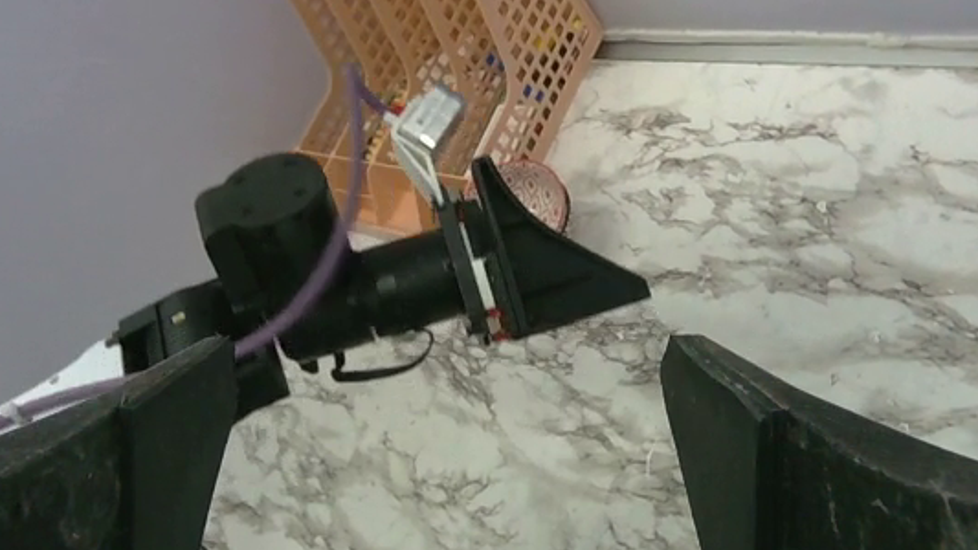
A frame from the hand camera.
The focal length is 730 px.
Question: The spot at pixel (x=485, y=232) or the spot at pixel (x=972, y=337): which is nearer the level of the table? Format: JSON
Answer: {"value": "spot at pixel (x=972, y=337)"}

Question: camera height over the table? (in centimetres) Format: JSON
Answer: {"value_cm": 57.7}

